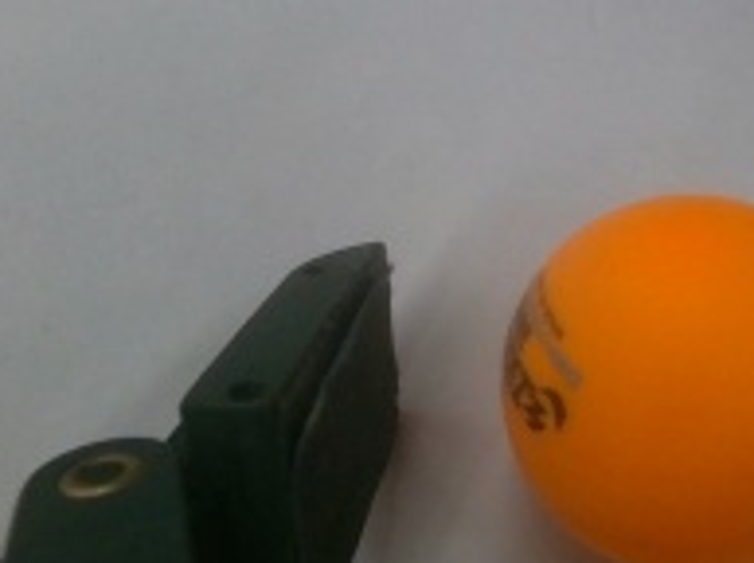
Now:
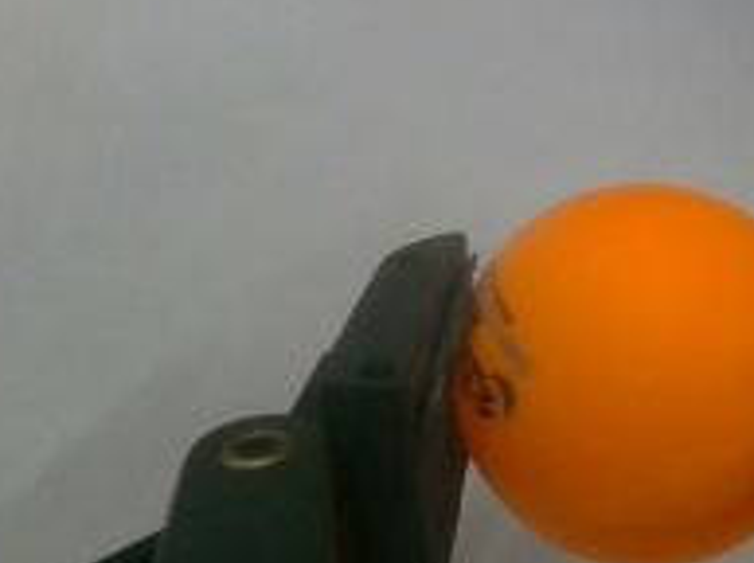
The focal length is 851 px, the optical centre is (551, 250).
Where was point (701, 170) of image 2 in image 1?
[609, 35]
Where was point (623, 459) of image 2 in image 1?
moved
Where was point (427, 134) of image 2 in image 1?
[222, 41]
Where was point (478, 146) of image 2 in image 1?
[295, 47]
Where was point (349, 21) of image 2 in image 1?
out of view
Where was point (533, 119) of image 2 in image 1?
out of view
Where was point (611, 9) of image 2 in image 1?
out of view
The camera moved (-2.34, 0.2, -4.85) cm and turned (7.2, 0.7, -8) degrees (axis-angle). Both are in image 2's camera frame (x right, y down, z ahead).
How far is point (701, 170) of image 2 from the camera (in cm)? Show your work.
Same point in image 1: (609, 35)
Lens distortion: small
With the camera's turn undone = (609, 35) rotated by (-7.2, -0.7, 8) degrees = (619, 155)
Parallax in x = 619 − 701 = -82 px
Pixels from centre = 619 − 551 = 68 px
Depth = (focal length × move right − pixels from centre × move ahead) / parallax = (851 × (-2.34) − 68 × (-4.85)) / (-82) = (-1991.34 − (-329.8)) / (-82) = -1661.54 / (-82) = 20.3 cm
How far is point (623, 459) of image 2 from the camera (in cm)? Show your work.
Same point in image 1: it moved, so can't triangulate
Depth ≈ 6.5 cm
